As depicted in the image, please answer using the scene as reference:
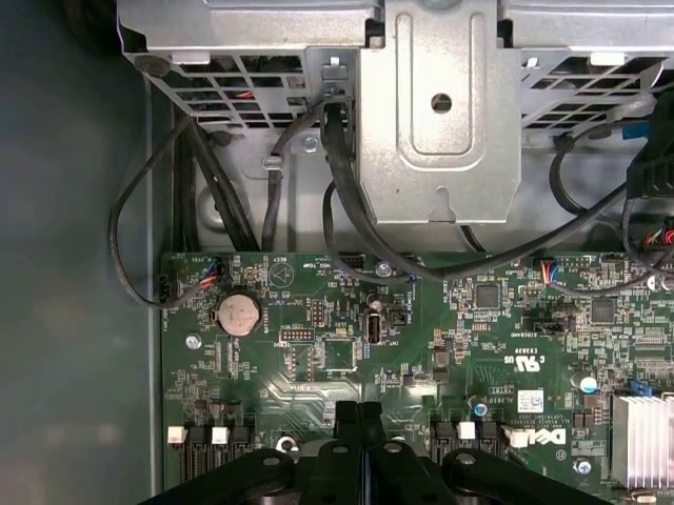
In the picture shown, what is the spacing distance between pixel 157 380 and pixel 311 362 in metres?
0.08

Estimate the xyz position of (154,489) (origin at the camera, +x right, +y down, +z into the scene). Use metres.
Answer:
(-0.088, 0.114, 0.203)

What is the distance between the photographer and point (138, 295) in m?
0.17

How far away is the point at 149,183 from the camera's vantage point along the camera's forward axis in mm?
196

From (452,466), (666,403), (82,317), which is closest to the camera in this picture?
(452,466)

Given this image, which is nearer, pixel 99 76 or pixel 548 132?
pixel 99 76

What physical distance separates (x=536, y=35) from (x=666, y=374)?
184 mm

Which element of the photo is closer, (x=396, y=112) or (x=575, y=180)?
(x=396, y=112)

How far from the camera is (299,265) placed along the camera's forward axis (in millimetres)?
207

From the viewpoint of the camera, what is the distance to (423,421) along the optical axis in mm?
208

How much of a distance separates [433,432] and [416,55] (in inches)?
6.75

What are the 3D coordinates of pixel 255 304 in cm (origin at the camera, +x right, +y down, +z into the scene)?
(-3.8, 2.3, 20.1)

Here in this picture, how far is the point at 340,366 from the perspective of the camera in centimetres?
20.8

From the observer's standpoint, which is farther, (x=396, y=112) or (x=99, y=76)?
(x=99, y=76)

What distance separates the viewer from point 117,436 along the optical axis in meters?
0.17

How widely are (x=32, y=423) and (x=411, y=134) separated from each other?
14.0 cm

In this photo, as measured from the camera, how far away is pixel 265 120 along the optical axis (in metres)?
0.20

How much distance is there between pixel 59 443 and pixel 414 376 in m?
0.15

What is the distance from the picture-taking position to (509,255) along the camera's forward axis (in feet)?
0.65

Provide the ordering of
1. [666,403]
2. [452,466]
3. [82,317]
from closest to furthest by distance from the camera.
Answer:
[452,466] → [82,317] → [666,403]

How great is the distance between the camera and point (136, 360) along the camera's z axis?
18.8 cm

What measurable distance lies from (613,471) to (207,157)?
25.7 centimetres

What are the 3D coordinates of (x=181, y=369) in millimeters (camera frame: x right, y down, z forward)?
(-76, 56, 208)
